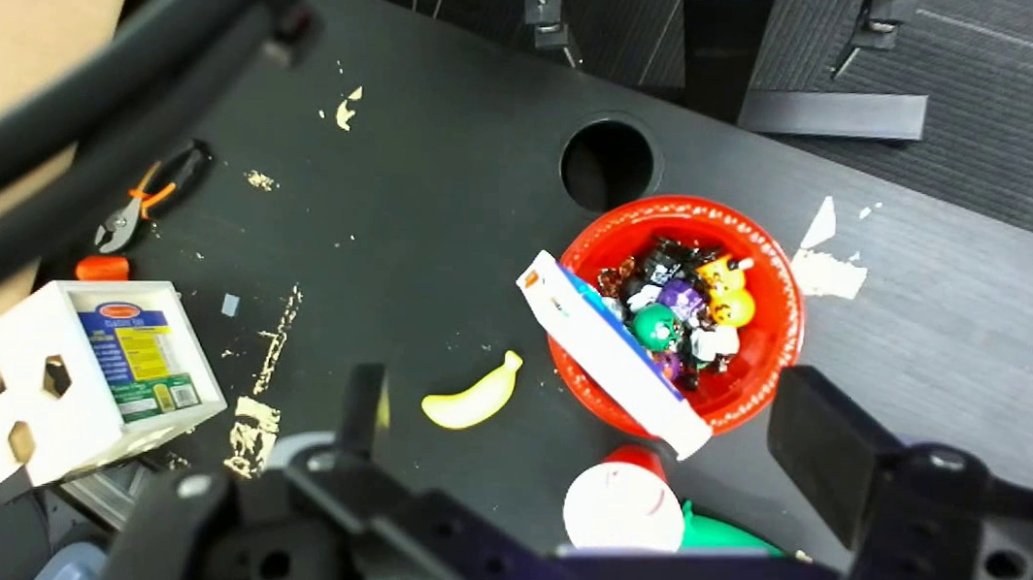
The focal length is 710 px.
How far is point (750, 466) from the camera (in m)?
0.549
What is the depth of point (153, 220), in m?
0.714
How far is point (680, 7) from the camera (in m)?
1.262
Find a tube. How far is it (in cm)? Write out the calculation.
Position in the image: (613, 353)
Opposite edges: (526, 269), (703, 445)
Apparent span = sqrt((703 - 526)**2 + (445 - 269)**2) = 250 px
Real span ~ 17.3 cm
Depth = focal length * real span / apparent span = 710 * 17.3 / 250 = 49.1 cm
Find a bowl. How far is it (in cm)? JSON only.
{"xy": [761, 349], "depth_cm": 50.5}
